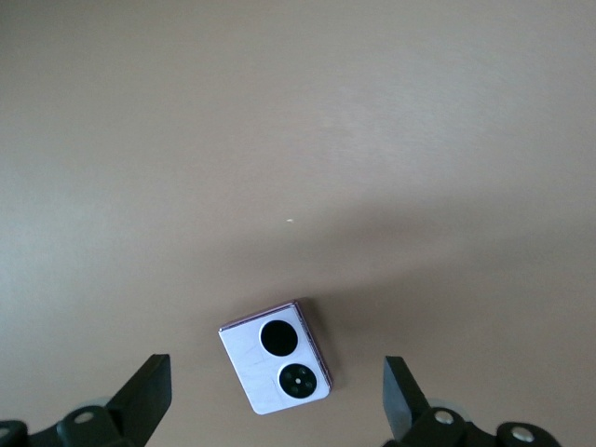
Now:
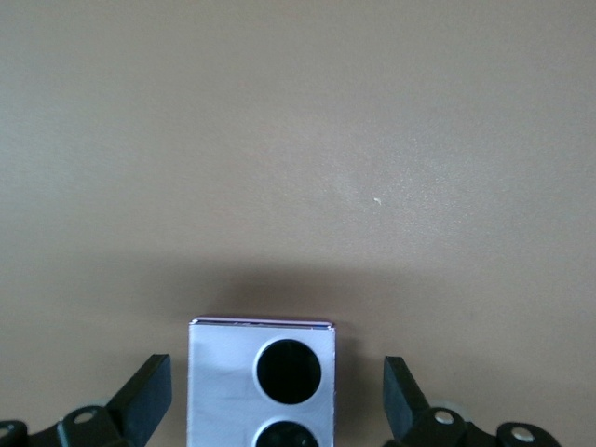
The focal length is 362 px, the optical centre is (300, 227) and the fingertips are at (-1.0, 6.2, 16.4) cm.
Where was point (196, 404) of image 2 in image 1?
[240, 373]
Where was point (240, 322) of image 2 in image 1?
[243, 321]
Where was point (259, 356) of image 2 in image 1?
[260, 336]
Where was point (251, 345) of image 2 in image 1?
[254, 332]
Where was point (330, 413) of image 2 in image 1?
[311, 353]
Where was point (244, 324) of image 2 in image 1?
[245, 321]
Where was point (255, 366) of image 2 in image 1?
[260, 341]
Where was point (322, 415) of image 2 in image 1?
[307, 354]
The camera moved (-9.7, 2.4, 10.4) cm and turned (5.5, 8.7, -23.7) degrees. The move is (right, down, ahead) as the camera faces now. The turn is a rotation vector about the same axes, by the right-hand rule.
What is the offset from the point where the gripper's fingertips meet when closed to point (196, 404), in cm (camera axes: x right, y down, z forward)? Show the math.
Same point in image 1: (240, 373)
Lens distortion: small
Without the rotation = (240, 373) rotated by (-5.5, -8.7, 23.7) degrees = (112, 371)
Disparity in x = 112 - 196 = -84 px
Pixels from centre = 112 - 300 = -188 px
Depth = (focal length * move right - pixels from centre * move ahead) / disparity = (362 * (-9.7) - (-188) * 10.4) / (-84) = (-3511.4 - (-1955.2)) / (-84) = -1556.2 / (-84) = 18.5 cm
Right of the camera = (x - centre x) * depth / focal length = (196 - 300) * 18.5 / 362 = -5.3 cm
Down from the camera = (y - centre y) * depth / focal length = (404 - 227) * 18.5 / 362 = 9.0 cm
Offset = (right, down, depth) - fingertips = (-5.3, 9.0, 18.5) - (-1.0, 6.2, 16.4) = (-4.3, 2.8, 2.1) cm
Between the fingers? no
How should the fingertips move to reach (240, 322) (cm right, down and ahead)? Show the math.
Same point in image 1: (243, 321)
Lens distortion: small
Without the rotation = (243, 321) rotated by (-5.5, -8.7, 23.7) degrees = (141, 318)
Disparity in x = 141 - 240 = -99 px
Pixels from centre = 141 - 300 = -159 px
Depth = (focal length * move right - pixels from centre * move ahead) / disparity = (362 * (-9.7) - (-159) * 10.4) / (-99) = (-3511.4 - (-1653.6)) / (-99) = -1857.8 / (-99) = 18.8 cm
Right of the camera = (x - centre x) * depth / focal length = (240 - 300) * 18.8 / 362 = -3.1 cm
Down from the camera = (y - centre y) * depth / focal length = (322 - 227) * 18.8 / 362 = 4.9 cm
Offset = (right, down, depth) - fingertips = (-3.1, 4.9, 18.8) - (-1.0, 6.2, 16.4) = (-2.1, -1.3, 2.4) cm
Between the fingers? no
